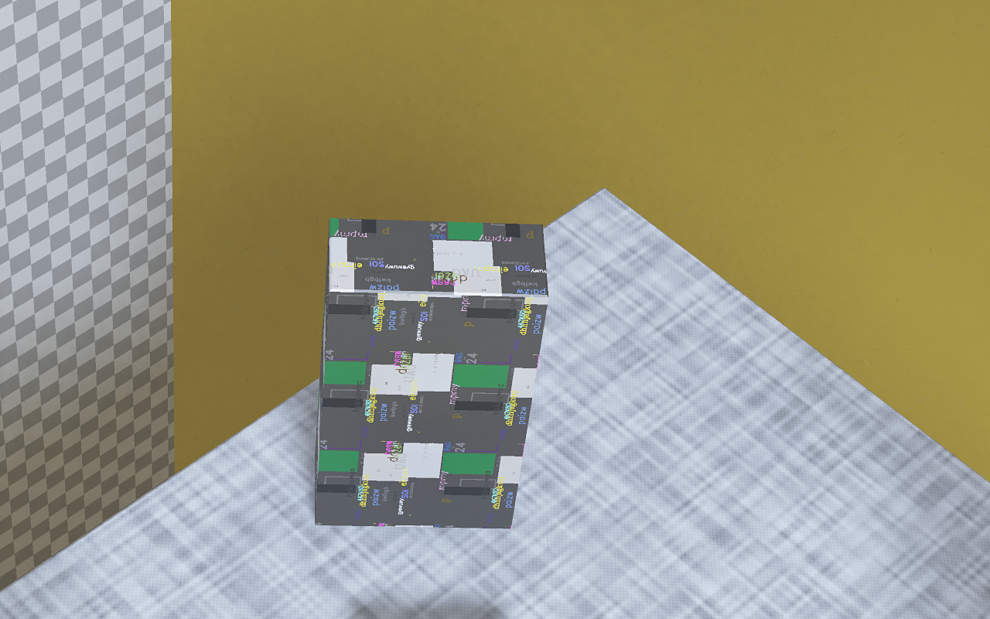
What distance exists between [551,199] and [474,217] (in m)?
0.081

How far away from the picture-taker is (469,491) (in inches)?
42.93

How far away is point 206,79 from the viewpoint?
2.447 meters

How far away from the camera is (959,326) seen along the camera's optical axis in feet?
7.607

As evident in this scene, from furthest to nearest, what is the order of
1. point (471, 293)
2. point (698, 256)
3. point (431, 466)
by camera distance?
point (698, 256) > point (431, 466) > point (471, 293)

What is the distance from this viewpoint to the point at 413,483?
1.084 metres

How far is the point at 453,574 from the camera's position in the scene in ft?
3.589

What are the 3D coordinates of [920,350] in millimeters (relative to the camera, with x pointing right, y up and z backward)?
(396, -38, -2294)

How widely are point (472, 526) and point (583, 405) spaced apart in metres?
0.093

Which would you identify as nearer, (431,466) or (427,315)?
(427,315)

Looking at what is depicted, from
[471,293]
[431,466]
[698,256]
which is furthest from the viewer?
[698,256]

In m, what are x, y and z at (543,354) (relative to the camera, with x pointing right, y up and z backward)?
(0.023, -0.022, -1.184)

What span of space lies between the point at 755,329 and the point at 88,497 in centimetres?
73.7

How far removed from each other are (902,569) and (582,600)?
0.149 meters

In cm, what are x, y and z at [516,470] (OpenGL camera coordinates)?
(0.9, -7.1, -108.1)

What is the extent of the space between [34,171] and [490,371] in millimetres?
575

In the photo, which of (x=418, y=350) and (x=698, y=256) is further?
(x=698, y=256)

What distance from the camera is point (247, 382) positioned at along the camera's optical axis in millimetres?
2194

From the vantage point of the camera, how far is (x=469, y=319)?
1004 mm

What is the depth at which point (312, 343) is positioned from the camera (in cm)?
223.1

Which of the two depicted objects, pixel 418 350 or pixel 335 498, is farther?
pixel 335 498

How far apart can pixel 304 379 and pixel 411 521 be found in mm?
1105

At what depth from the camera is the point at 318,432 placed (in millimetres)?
1088
